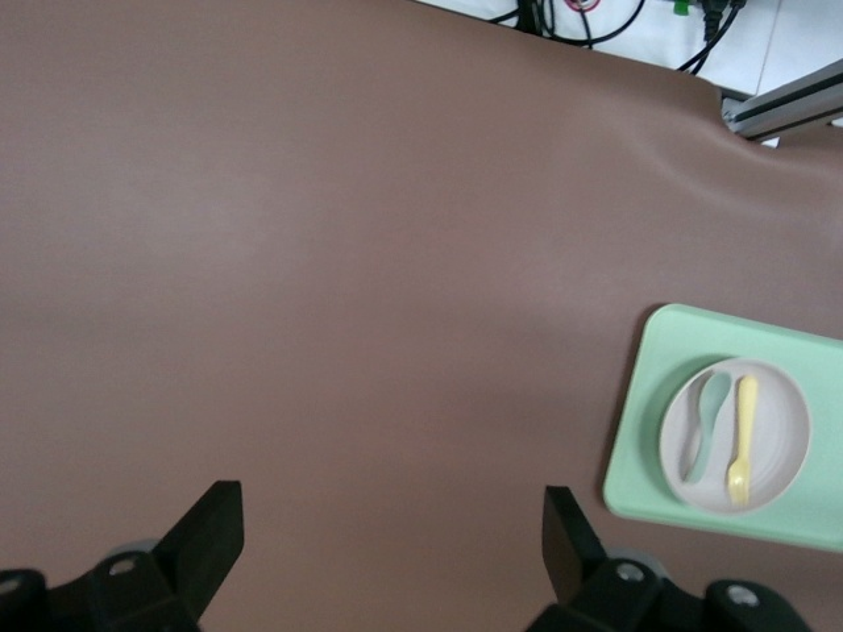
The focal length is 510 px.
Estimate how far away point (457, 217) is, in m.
0.573
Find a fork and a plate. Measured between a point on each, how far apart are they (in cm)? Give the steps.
Fork: at (743, 440), depth: about 62.5 cm
Plate: at (780, 418), depth: about 63.3 cm
Offset across the image: about 5.8 cm
Depth offset = 63.3 - 62.5 = 0.8 cm
Total distance = sqrt(offset across the image^2 + depth offset^2) = sqrt(5.8^2 + 0.8^2) = 5.9 cm
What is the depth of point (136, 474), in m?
0.557
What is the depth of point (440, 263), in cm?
57.6
